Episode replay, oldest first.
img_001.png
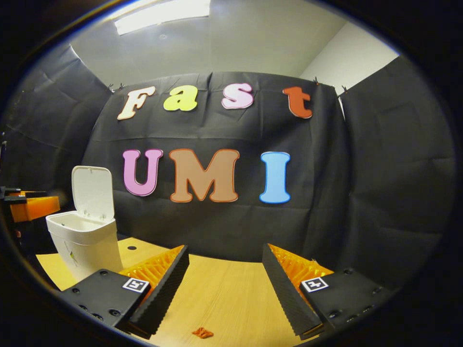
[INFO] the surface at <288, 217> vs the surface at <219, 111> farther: the surface at <219, 111>
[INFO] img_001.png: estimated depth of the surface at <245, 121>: 89cm
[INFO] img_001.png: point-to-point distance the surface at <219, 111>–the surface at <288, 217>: 81cm
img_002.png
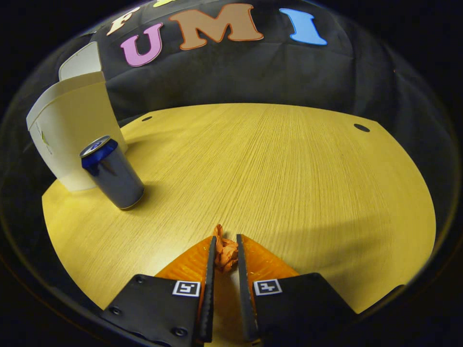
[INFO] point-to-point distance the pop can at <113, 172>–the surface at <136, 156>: 18cm
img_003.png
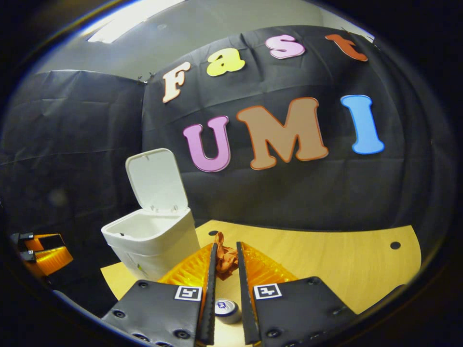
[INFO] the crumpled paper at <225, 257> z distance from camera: 12cm
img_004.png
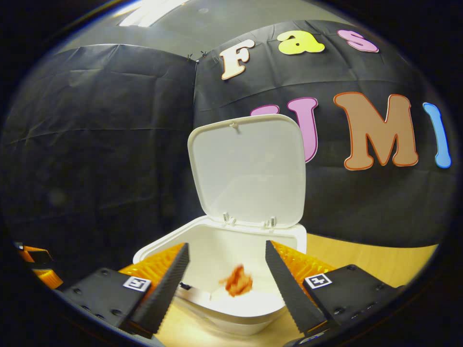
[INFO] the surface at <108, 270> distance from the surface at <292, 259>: 14cm
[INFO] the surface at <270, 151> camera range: 25cm
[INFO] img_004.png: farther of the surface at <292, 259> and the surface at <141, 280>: the surface at <292, 259>
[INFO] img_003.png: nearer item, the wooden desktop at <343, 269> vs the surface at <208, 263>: the surface at <208, 263>
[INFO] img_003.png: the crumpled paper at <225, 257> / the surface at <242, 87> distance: 85cm
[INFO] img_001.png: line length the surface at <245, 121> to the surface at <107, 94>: 149cm
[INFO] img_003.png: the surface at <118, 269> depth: 40cm
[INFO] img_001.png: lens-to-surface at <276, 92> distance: 96cm
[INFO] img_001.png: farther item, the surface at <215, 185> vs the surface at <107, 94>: the surface at <107, 94>
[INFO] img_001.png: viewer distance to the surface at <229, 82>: 100cm
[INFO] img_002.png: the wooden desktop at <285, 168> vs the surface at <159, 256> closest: the surface at <159, 256>
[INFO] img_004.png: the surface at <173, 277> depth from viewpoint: 8cm
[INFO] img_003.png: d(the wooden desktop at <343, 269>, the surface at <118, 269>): 83cm
